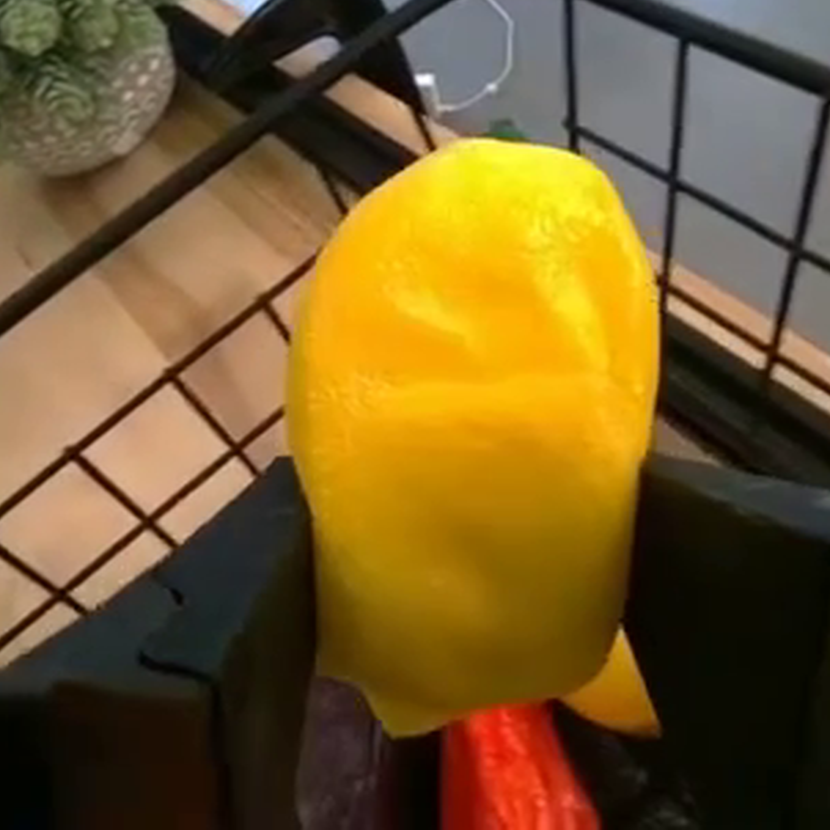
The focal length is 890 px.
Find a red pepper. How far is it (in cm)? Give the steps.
Position in the image: (509, 787)
Opposite edges: (443, 766), (567, 766)
Span in pixels = 567 − 443 = 124 px
Actual span ≈ 2.5 cm
Distance from the camera = focal length × actual span / span in pixels = 890 × 2.5 / 124 = 17.9 cm
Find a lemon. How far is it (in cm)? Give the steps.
Position in the image: (474, 361)
Opposite edges: (471, 141), (471, 710)
Span in pixels = 710 − 141 = 569 px
Actual span ≈ 6.2 cm
Distance from the camera = focal length × actual span / span in pixels = 890 × 6.2 / 569 = 9.7 cm
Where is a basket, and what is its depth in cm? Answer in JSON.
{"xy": [765, 408], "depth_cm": 22.8}
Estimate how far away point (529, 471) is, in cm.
8.9
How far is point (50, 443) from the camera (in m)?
0.322
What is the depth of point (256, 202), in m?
0.367
